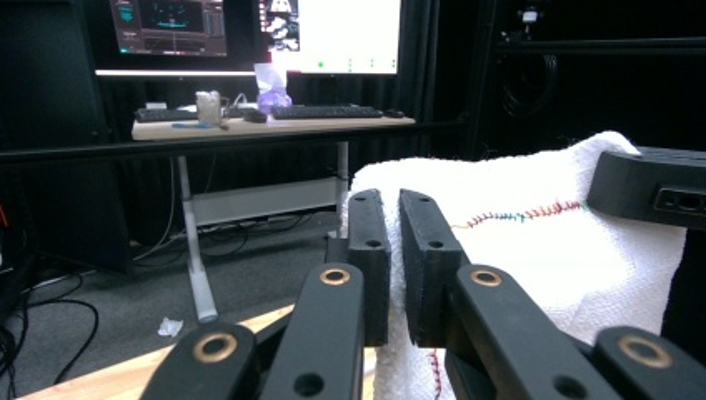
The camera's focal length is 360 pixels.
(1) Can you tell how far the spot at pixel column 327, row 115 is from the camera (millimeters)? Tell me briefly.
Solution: Depth: 1393 mm.
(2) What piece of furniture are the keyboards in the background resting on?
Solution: A desk with metal legs
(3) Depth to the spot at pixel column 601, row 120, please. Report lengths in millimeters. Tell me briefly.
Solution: The spot at pixel column 601, row 120 sits about 1131 mm away.
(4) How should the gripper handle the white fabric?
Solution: Pinch it gently by an edge and lift slowly so that the stitching doesn't snag.
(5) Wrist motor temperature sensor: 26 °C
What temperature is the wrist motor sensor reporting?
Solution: The wrist motor sensor is reporting 26 °C.
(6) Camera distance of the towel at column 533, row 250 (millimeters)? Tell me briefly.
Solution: The towel at column 533, row 250 sits about 113 mm away.
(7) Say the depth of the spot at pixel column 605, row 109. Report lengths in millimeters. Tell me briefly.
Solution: Its depth is about 1117 mm.
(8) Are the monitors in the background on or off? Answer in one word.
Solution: On
